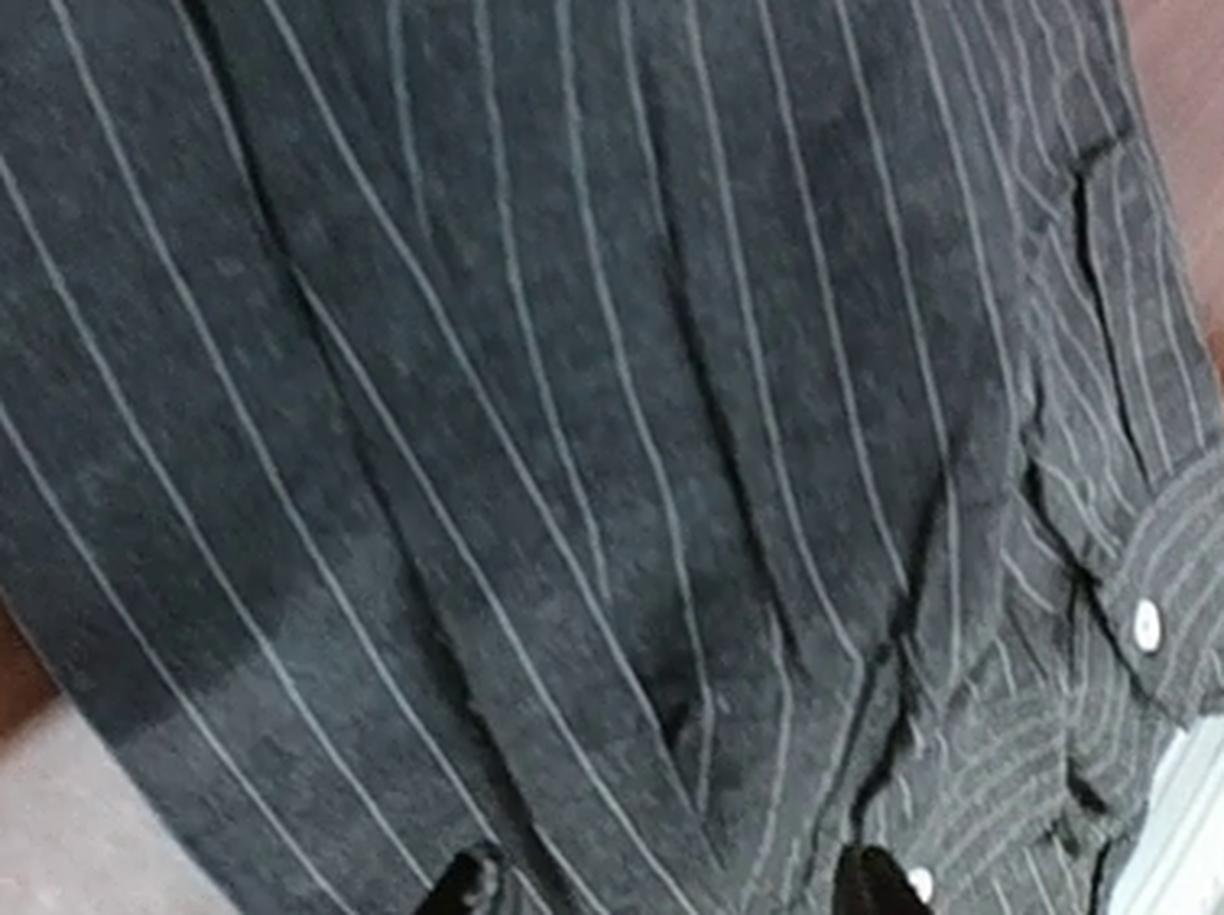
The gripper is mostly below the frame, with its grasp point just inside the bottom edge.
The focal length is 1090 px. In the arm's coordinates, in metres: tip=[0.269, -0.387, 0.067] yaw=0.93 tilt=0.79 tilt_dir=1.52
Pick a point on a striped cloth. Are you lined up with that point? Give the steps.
Striped cloth: at (573, 170)
Where the gripper would land, going straight down: (433, 743)
Offset right in the image ≈ 0.020 m
Offset up in the image ≈ 0.072 m
Image right, in the arm's axes = (cos(yaw), sin(yaw)) = (cos(0.93), sin(0.93)) = (0.598, 0.802)
Image up, in the arm's axes = (-sin(yaw), cos(yaw)) = (-0.802, 0.598)
Move = offset right · image right + offset up · image up = 0.020 · (0.598, 0.802) + 0.072 · (-0.802, 0.598) = (-0.046, 0.059) m
Target = tip + move = (0.269, -0.387) + (-0.046, 0.059) = (0.223, -0.328) m
Distance to move = √((-0.046)² + 0.059²) = 0.075 m
Lined up (within 0.02 m)? 0.075 ≥ 0.02, so no
